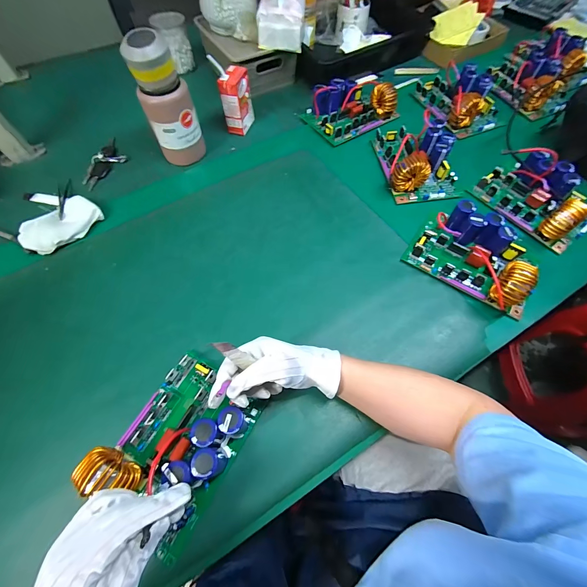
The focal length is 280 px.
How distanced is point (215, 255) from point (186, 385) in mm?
213

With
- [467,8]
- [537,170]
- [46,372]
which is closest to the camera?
[46,372]

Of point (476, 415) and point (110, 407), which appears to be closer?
point (476, 415)

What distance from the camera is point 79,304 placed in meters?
0.446

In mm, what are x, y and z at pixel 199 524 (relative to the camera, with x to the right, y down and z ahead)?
(-106, 259, 319)

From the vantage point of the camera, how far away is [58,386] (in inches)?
15.82

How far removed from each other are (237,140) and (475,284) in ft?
1.850

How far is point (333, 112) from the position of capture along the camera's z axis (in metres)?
0.638

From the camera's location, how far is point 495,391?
0.973m

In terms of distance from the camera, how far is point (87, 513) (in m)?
0.235

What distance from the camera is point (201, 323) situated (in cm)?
45.0

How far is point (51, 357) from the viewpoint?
1.345 ft

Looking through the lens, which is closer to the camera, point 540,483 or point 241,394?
point 540,483

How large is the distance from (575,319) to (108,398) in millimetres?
1107

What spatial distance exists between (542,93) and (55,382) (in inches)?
42.53

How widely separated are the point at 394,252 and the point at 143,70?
1.663 ft

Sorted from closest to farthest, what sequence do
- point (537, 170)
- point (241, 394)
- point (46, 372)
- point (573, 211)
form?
point (241, 394)
point (46, 372)
point (573, 211)
point (537, 170)

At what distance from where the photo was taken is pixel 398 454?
0.433 m

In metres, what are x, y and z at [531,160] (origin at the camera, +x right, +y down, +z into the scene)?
(0.448, -0.251, 0.534)

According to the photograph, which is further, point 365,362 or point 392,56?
point 392,56

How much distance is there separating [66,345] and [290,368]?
34.8cm

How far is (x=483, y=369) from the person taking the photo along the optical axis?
1.083 meters

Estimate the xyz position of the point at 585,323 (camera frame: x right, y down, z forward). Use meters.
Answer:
(0.769, 0.079, 0.749)
